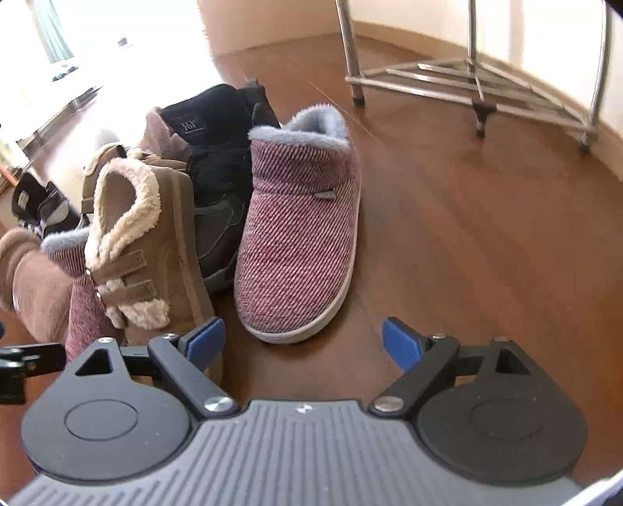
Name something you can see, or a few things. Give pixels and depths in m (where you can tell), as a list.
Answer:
- metal rack (479, 80)
- tan boot (155, 240)
- black boot (219, 171): 0.305 m

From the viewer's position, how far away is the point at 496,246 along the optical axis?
237 millimetres

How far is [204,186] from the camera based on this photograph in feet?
1.006

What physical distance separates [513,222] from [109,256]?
15.56 inches

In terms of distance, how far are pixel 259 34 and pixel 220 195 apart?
141.4 centimetres

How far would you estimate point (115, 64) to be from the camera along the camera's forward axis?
114.25 inches

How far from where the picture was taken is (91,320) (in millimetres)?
232

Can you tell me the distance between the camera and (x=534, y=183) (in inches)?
10.90

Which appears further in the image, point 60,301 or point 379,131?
point 379,131

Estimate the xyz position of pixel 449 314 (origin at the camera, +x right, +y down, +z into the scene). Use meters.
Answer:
(0.128, 0.055, 0.215)

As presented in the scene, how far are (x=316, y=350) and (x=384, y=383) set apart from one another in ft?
0.206

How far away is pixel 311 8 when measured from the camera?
1.042 metres

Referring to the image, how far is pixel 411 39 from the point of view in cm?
69.7

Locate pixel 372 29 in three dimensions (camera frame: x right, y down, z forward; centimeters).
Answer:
(29.6, -89.0, 87.3)

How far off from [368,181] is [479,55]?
1.770 feet

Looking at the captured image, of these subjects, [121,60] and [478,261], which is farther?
[121,60]

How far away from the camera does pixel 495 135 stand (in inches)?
13.86

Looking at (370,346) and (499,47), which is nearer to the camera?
(370,346)
